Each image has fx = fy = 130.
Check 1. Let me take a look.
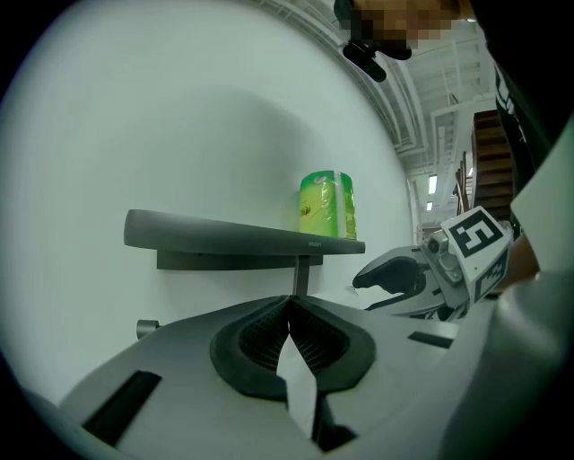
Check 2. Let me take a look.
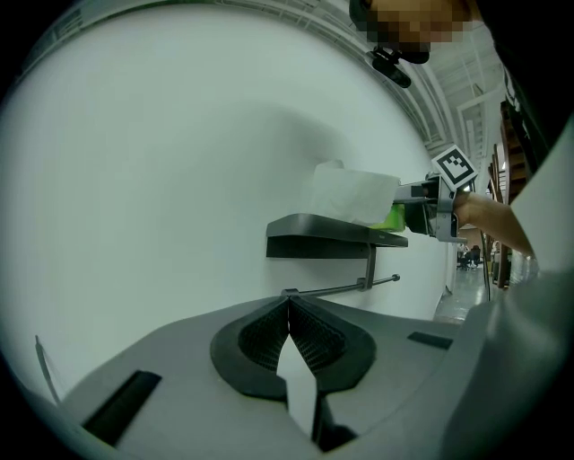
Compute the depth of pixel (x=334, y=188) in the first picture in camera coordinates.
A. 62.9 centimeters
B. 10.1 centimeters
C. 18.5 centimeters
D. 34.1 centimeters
C. 18.5 centimeters

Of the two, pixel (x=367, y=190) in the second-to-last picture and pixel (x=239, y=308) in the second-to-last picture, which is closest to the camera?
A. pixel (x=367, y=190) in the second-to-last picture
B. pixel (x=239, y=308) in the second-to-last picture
B. pixel (x=239, y=308) in the second-to-last picture

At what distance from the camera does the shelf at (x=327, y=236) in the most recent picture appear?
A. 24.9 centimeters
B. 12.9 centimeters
B. 12.9 centimeters

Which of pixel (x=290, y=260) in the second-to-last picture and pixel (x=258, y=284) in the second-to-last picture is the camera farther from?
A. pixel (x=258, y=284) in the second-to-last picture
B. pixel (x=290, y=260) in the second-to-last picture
B. pixel (x=290, y=260) in the second-to-last picture

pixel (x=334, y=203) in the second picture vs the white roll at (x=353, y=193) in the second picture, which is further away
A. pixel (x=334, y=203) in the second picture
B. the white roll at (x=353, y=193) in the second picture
A. pixel (x=334, y=203) in the second picture

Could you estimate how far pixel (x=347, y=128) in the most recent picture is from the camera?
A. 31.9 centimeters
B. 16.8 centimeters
A. 31.9 centimeters

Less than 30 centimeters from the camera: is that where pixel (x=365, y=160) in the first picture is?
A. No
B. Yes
A. No

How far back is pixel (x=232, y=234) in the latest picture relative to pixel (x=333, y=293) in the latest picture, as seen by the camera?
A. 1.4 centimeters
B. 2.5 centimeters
B. 2.5 centimeters

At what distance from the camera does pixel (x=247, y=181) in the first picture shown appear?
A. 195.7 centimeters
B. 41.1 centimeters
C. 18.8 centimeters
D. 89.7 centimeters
C. 18.8 centimeters

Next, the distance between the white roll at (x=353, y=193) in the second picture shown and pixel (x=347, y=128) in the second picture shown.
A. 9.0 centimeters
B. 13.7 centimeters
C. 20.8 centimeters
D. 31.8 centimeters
D. 31.8 centimeters

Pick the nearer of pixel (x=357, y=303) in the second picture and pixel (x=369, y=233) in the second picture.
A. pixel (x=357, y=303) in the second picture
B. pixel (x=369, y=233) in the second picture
B. pixel (x=369, y=233) in the second picture

